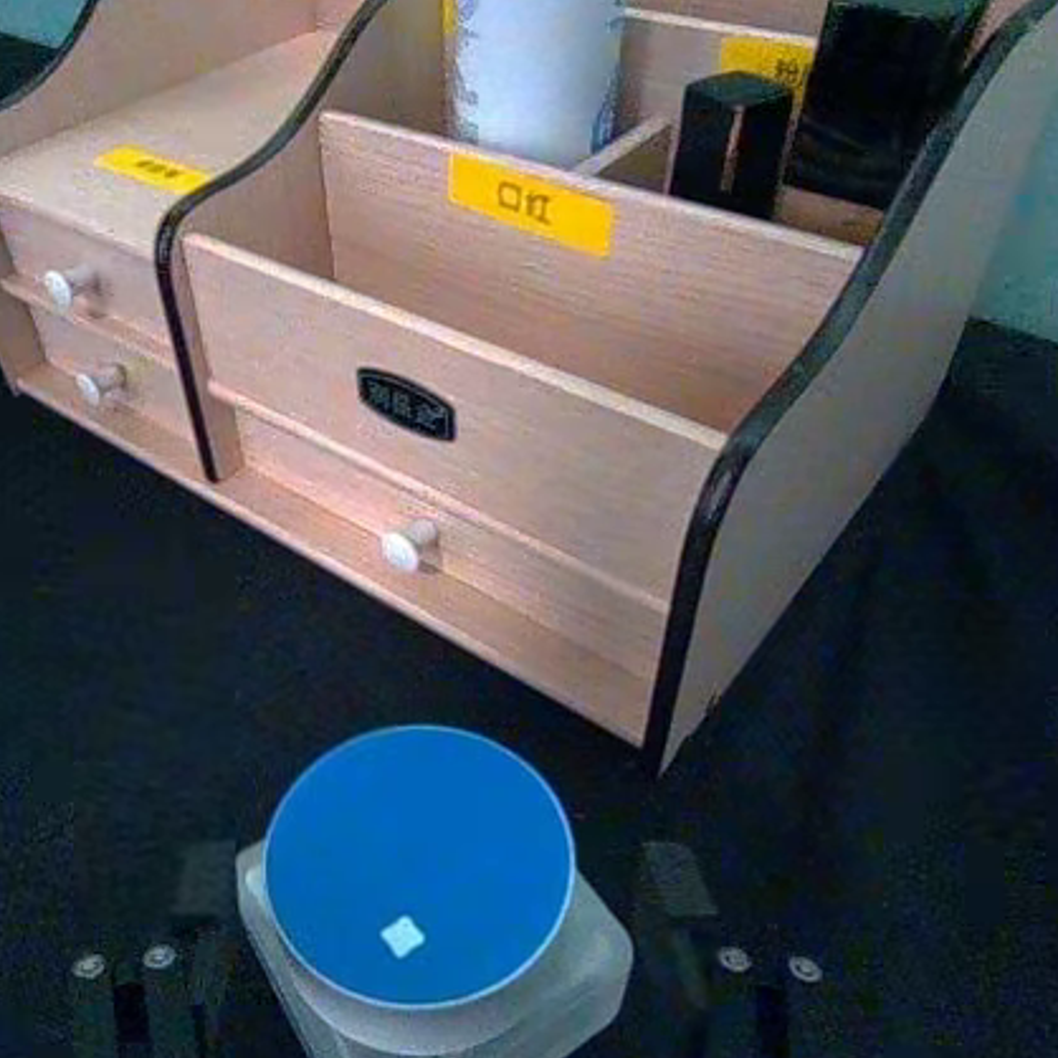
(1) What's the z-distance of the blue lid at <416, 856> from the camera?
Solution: About 169 mm from the camera.
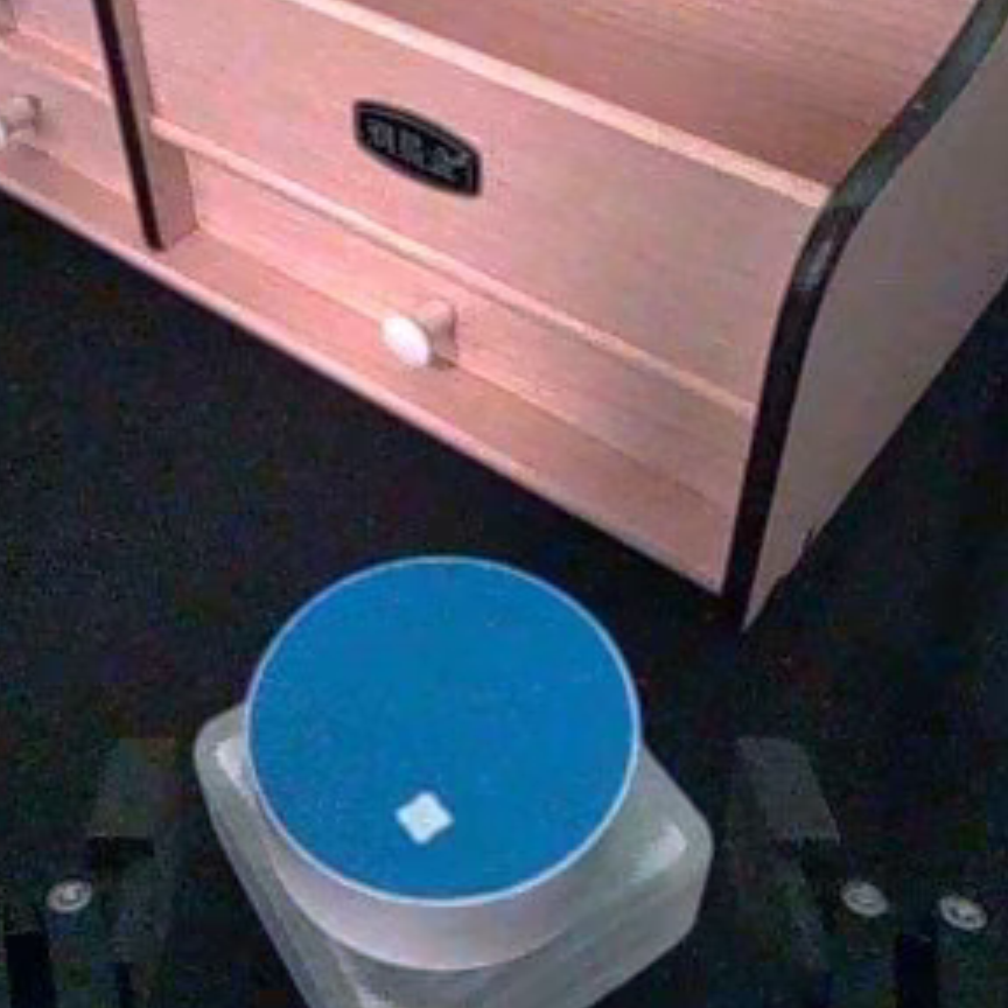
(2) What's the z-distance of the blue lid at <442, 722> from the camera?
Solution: About 184 mm from the camera.
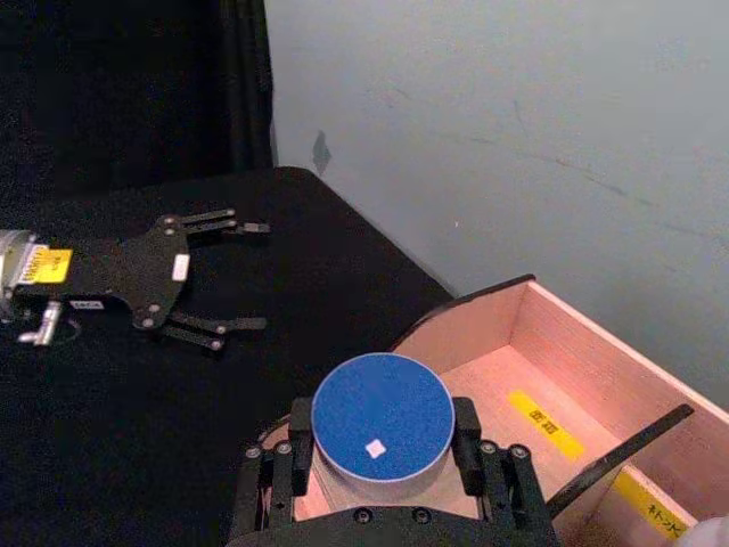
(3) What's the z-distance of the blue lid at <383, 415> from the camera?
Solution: About 147 mm from the camera.
